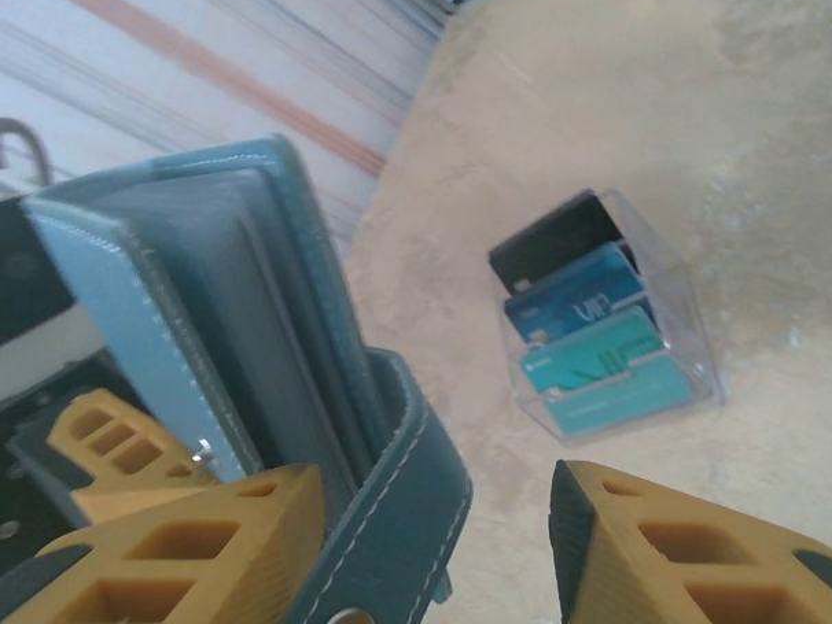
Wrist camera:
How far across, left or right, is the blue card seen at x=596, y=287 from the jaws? Should be 8.9 cm to the right.
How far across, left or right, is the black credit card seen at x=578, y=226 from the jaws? Should be 8.1 cm to the right.
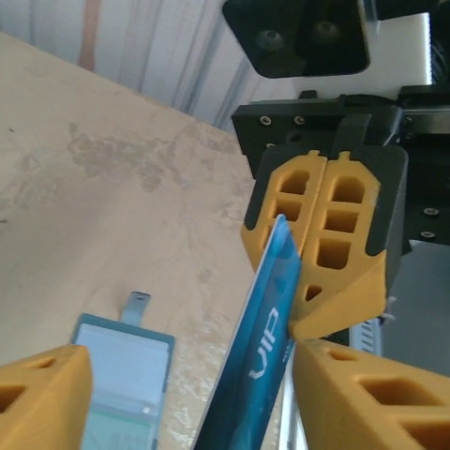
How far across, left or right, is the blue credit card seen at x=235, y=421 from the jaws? Should be 1.2 cm to the right.
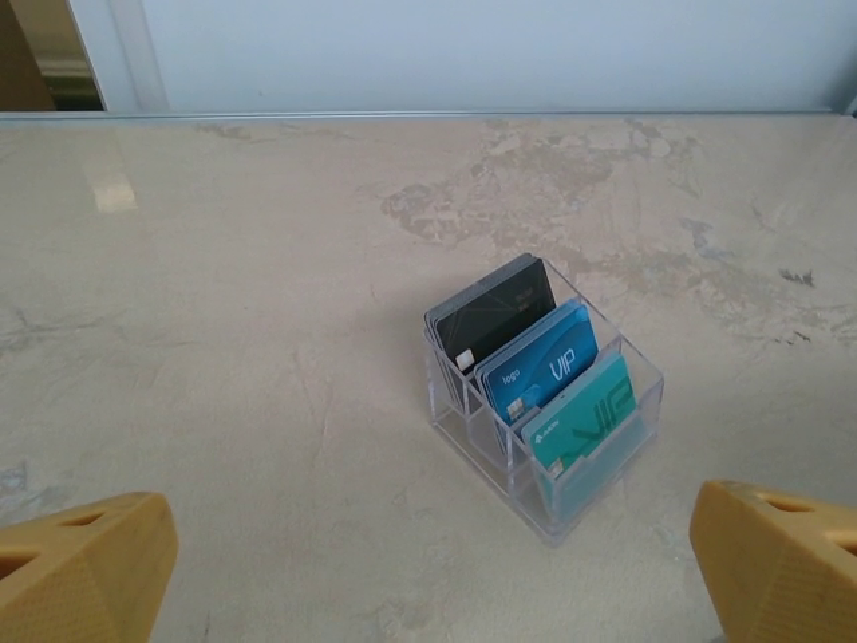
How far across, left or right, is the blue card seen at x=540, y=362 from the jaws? Should be 6.2 cm to the right.
